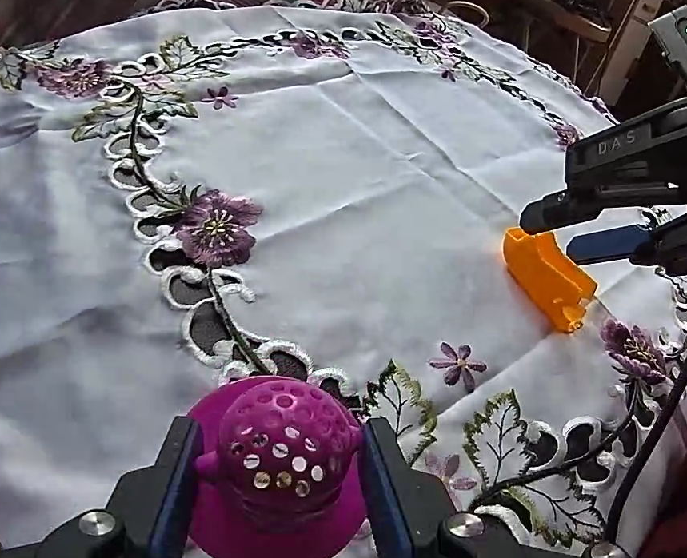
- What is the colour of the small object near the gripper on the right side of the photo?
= Bright orange
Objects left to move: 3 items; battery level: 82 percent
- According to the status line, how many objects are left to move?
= There are 3 items left to move.
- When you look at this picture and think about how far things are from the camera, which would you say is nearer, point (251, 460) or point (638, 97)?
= point (251, 460)
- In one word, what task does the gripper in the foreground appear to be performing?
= Grasping
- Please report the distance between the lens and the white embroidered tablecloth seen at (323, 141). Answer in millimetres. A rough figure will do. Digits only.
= 345
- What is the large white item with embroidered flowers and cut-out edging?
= It is an embroidered tablecloth.
